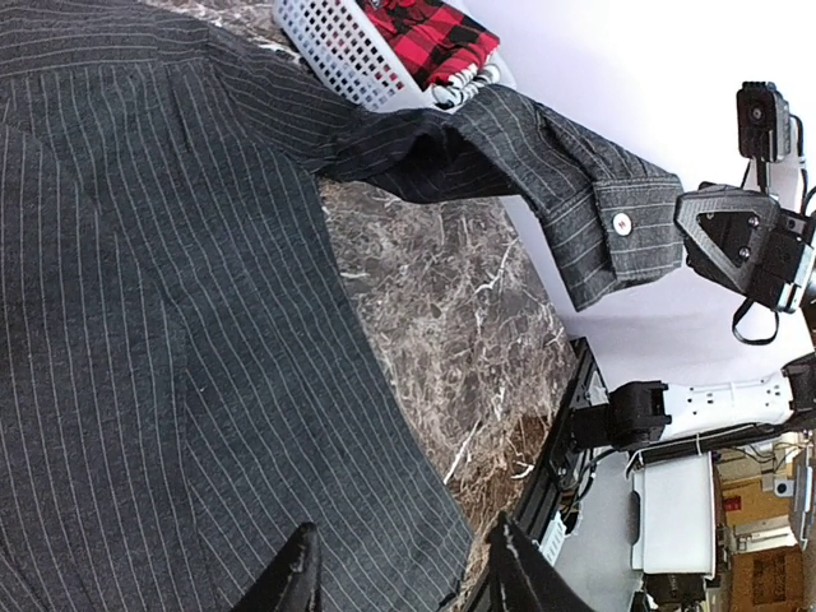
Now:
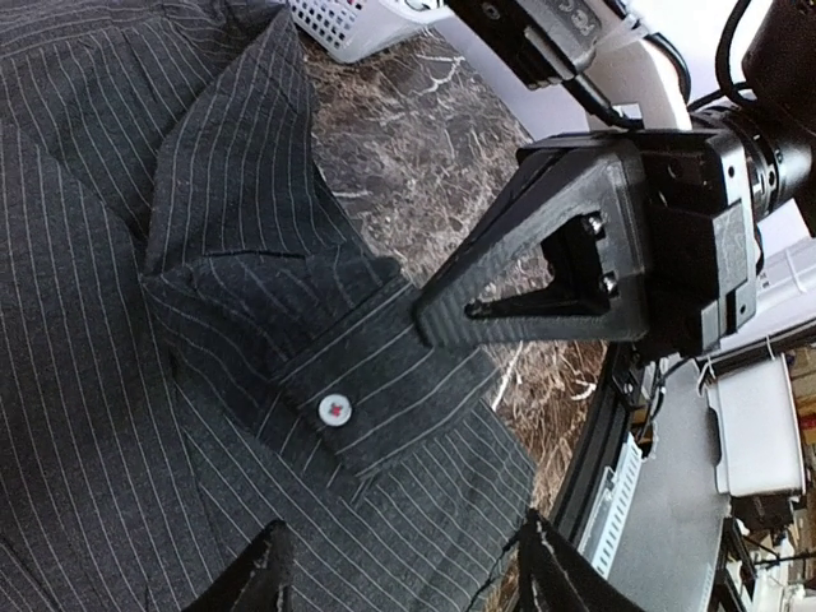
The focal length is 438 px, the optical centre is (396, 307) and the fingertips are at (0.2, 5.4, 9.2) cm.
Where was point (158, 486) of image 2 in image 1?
[164, 530]
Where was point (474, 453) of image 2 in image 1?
[425, 520]
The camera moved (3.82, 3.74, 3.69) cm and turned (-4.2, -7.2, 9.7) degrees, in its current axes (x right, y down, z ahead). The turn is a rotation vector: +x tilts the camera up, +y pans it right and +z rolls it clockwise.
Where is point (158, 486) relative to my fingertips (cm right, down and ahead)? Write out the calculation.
In image 1: (164, 530)
Lens distortion: noticeable, but triangulation still works here
Corrected for the turn = (164, 530) rotated by (4.2, 7.2, -9.7) degrees = (271, 509)
Shift in x = 271 - 158 = 113 px
Pixels from centre = 271 - 396 = -125 px
Depth = (focal length · move right - pixels from centre · move ahead) / shift = (438 · 3.82 - (-125) · 3.69) / 113 = (1673.16 - (-461.25)) / 113 = 2134.41 / 113 = 18.9 cm
Right of the camera ≈ -12.2 cm
Down from the camera ≈ 9.1 cm
Offset = (right, down, depth) - fingertips = (-12.2, 9.1, 18.9) - (0.2, 5.4, 9.2) = (-12.4, 3.7, 9.7) cm
Is that point where the fingertips would close? no
